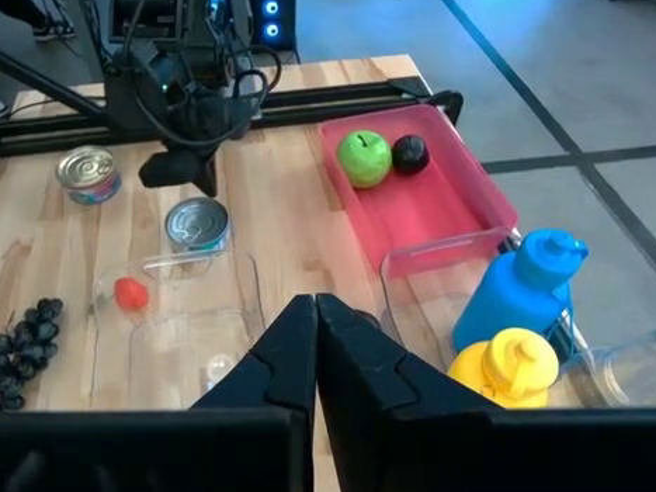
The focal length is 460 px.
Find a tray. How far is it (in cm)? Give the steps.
Position in the image: (429, 207)
Endpoints: (342, 199), (473, 157)
Size in the image = √((473 - 342)² + (199 - 157)²) = 138 px
True size ≈ 19.6 cm
Distance = focal length · true size / size in the image = 460 · 19.6 / 138 = 65.3 cm
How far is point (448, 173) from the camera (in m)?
0.69
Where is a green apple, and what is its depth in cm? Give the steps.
Position in the image: (363, 148)
Endpoints: (354, 133), (378, 182)
Size in the image = √((378 - 354)² + (182 - 133)²) = 55 px
True size ≈ 7.7 cm
Distance = focal length · true size / size in the image = 460 · 7.7 / 55 = 64.4 cm
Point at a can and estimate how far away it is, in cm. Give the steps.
Position in the image: (89, 176)
Endpoints: (76, 149), (102, 201)
Size in the image = √((102 - 76)² + (201 - 149)²) = 58 px
True size ≈ 8.7 cm
Distance = focal length · true size / size in the image = 460 · 8.7 / 58 = 69.0 cm
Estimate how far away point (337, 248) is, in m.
0.62
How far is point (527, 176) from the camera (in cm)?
193.8
